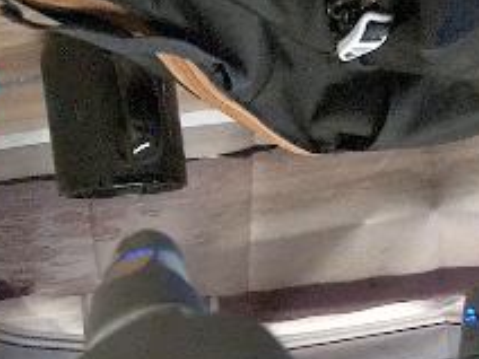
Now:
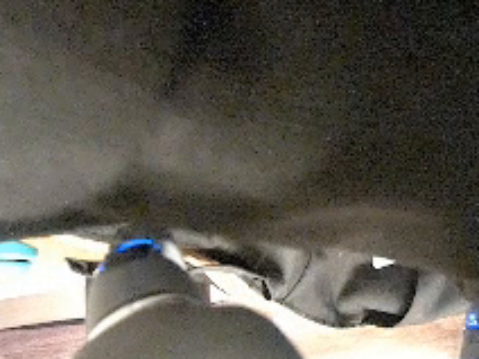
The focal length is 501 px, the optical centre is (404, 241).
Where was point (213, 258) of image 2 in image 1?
[165, 32]
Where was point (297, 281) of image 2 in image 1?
[262, 83]
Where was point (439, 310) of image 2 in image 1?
[413, 133]
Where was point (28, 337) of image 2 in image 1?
[4, 193]
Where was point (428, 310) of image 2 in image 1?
[401, 132]
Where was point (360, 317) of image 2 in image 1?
[333, 142]
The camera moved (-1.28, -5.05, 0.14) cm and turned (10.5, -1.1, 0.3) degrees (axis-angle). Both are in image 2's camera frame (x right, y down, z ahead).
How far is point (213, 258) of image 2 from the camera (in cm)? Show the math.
Match in image 1: (165, 32)
Lens distortion: small, but non-square pixels can throw off triangulation
Depth ≈ 23.8 cm
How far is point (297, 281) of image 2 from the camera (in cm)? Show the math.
Match in image 1: (262, 83)
Lens distortion: small, but non-square pixels can throw off triangulation
Depth ≈ 29.7 cm
